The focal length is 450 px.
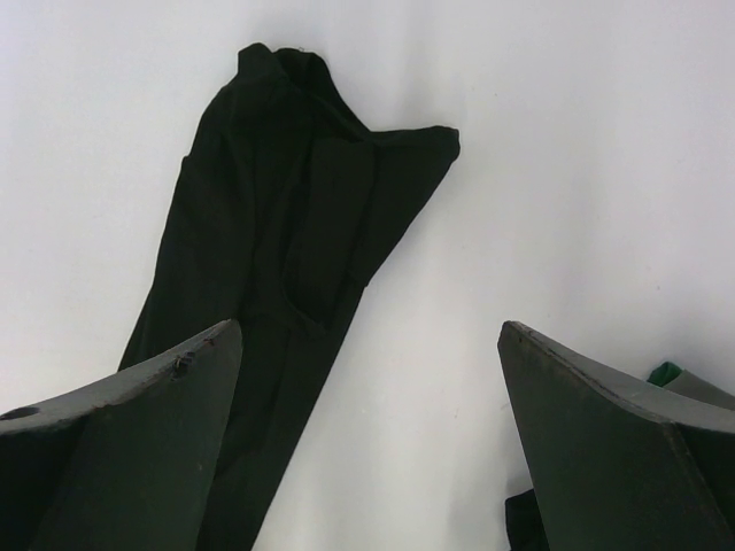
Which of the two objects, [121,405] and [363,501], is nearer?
[121,405]

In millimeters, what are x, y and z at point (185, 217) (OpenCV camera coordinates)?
(-160, -53, 383)

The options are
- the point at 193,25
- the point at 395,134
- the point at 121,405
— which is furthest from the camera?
the point at 193,25

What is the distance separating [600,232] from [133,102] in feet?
1.405

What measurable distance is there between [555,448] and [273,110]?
33.9 centimetres

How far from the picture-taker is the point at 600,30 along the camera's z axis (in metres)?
0.359

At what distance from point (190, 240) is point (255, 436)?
0.587ft

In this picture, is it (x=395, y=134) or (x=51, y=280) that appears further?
(x=51, y=280)

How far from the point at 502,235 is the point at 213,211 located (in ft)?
0.798

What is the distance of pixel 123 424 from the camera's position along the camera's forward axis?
0.266ft

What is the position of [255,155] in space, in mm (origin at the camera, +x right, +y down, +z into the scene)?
(-97, -102, 370)

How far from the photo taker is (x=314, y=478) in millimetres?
395

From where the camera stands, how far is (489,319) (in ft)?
1.226

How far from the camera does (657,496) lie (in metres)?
0.068

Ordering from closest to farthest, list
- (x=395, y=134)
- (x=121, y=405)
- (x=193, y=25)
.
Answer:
(x=121, y=405) < (x=395, y=134) < (x=193, y=25)

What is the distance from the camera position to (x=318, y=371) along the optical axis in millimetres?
383

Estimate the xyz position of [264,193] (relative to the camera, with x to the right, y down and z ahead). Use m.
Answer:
(-0.089, -0.071, 0.371)

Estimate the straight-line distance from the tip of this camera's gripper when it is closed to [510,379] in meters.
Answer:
0.048

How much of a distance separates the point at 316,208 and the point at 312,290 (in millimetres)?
67

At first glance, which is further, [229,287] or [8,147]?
[8,147]

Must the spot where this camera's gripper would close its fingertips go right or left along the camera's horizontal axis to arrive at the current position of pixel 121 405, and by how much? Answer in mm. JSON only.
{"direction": "left", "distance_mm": 45}

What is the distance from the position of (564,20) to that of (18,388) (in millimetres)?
595

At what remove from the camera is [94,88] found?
0.418 m

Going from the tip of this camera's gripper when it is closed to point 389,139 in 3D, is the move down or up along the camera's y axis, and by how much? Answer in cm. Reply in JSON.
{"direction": "up", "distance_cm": 12.6}

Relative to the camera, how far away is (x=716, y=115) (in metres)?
0.349

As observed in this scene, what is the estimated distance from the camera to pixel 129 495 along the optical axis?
8.3 centimetres

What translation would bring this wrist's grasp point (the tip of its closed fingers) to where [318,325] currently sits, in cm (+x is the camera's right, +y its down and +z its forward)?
(-4.4, 2.2, 22.3)
